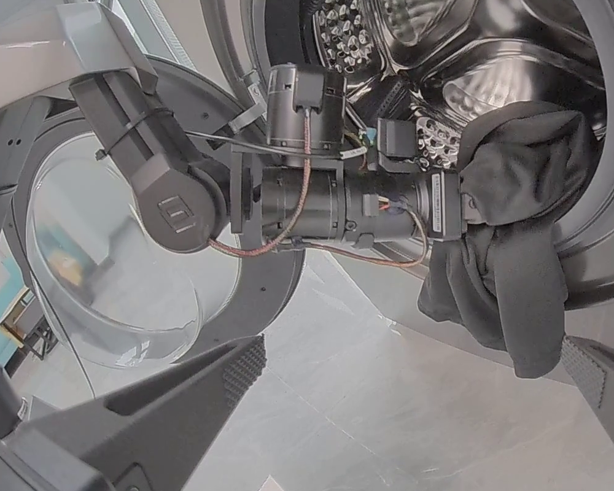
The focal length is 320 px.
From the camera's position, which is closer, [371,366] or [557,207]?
[557,207]

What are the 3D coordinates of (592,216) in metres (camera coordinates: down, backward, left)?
(-0.011, -0.149, -0.177)

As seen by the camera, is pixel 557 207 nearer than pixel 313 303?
Yes

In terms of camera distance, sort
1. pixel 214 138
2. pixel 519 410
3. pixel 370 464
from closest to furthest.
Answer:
1. pixel 214 138
2. pixel 519 410
3. pixel 370 464

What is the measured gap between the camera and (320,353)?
74.4cm

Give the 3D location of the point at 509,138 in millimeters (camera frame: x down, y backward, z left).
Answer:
(-64, -161, -123)

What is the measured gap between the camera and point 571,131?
0.459 ft

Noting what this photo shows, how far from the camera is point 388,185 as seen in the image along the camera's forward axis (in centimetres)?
20.1

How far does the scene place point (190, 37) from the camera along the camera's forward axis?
34.2 cm

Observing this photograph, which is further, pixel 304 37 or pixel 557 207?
pixel 304 37

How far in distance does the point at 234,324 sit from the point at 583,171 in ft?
1.526

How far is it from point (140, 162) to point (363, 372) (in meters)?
0.580

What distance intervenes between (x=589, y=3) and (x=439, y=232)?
0.161 meters

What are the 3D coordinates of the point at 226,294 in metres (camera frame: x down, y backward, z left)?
(0.068, -0.456, 0.111)

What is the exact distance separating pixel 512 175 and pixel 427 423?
47.7cm

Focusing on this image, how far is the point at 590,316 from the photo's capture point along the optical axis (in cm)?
21.6

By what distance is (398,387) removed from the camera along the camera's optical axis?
0.565 m

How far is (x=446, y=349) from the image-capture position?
0.551 meters

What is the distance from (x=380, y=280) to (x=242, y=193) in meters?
0.350

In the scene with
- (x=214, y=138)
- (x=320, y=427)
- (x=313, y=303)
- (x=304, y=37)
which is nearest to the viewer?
(x=304, y=37)

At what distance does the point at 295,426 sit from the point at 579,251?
2.086ft

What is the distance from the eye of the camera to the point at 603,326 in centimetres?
21.3

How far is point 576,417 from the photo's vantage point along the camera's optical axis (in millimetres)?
331
